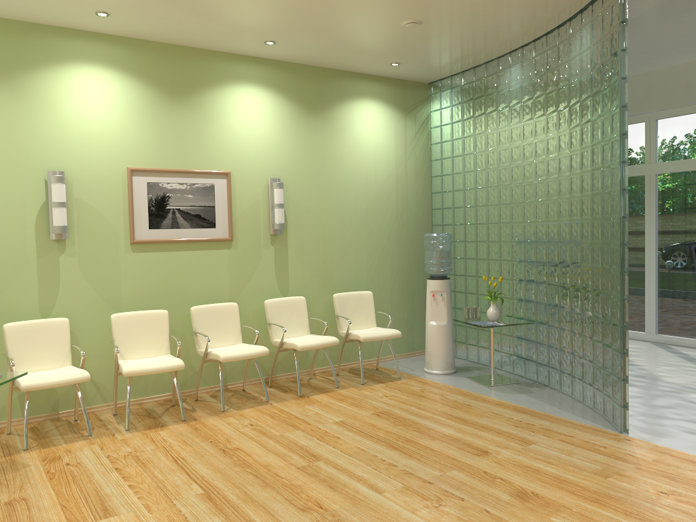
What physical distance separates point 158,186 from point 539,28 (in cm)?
380

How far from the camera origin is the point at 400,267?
23.8ft

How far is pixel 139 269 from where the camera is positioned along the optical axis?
18.2ft

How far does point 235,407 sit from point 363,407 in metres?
1.15

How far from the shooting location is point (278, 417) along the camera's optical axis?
199 inches

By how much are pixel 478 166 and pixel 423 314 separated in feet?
6.36

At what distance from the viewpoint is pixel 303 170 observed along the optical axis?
649 cm

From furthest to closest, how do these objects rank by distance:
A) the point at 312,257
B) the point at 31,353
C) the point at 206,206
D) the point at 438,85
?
the point at 438,85, the point at 312,257, the point at 206,206, the point at 31,353

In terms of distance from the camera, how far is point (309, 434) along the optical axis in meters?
4.62

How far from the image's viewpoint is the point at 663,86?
7572 millimetres

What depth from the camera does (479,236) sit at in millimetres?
6792

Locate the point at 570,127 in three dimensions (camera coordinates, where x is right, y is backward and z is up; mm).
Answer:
(1958, -5302, 1175)

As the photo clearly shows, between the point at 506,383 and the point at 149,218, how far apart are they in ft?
12.4

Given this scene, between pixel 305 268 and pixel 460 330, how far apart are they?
2046 millimetres

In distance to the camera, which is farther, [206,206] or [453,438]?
[206,206]

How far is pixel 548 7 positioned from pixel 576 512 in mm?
3868

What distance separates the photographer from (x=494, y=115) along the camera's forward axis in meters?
6.49

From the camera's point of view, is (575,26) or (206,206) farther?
(206,206)

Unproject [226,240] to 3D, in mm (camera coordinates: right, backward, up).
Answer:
(-1207, -5997, 206)

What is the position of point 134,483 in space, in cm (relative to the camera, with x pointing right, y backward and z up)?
(-134, -378, -139)

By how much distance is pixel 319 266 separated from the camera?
261 inches

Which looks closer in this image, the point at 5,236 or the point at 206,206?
the point at 5,236

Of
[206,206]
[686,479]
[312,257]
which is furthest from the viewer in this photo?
[312,257]
